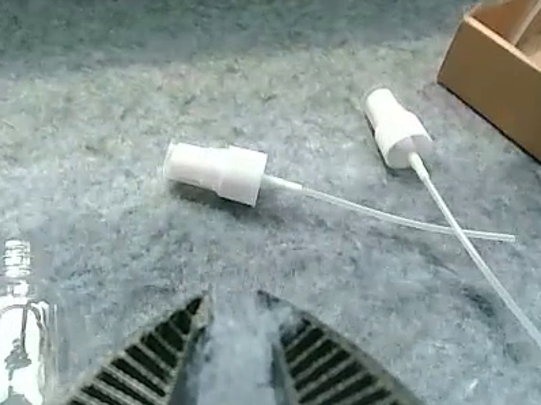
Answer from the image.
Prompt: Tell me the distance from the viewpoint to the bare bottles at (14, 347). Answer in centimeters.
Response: 20.5cm.

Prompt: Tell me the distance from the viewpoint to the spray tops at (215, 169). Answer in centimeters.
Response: 25.1cm.

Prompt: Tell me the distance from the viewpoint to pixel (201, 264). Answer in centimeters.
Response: 23.9cm.

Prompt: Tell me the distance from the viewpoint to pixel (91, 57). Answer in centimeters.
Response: 30.9cm.

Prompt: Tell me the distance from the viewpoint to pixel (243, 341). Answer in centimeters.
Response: 12.3cm.

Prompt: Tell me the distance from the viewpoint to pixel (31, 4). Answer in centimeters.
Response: 32.8cm.

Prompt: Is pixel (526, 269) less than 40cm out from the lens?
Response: Yes.

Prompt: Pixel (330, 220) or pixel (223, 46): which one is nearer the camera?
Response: Pixel (330, 220).

